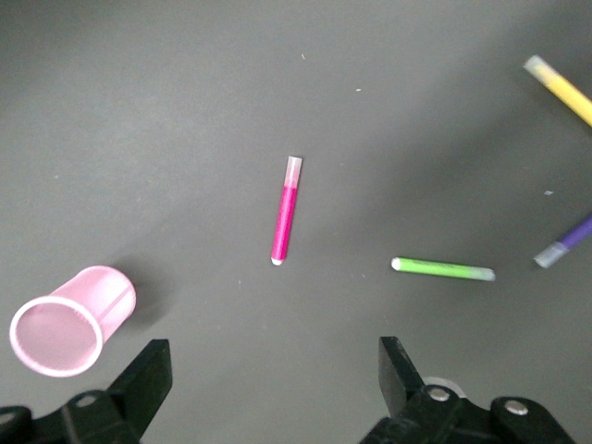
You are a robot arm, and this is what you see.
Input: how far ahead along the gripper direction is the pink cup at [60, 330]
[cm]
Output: 24.9 centimetres
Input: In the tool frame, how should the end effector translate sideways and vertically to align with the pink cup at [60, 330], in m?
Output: 0.272 metres left, 0.084 metres down
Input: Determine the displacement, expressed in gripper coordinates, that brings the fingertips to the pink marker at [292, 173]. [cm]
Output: 0.3 centimetres right, 10.1 centimetres up, 27.2 centimetres forward
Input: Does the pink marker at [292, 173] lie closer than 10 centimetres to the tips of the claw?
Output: no
